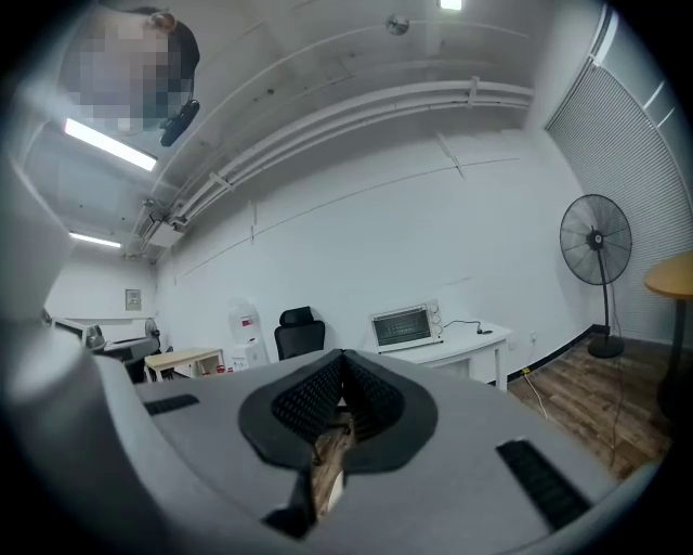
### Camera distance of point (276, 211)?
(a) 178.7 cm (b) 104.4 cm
(a) 178.7 cm

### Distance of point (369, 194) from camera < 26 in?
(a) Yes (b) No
(b) No

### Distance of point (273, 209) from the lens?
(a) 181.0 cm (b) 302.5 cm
(a) 181.0 cm

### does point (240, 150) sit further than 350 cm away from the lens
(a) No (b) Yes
(a) No

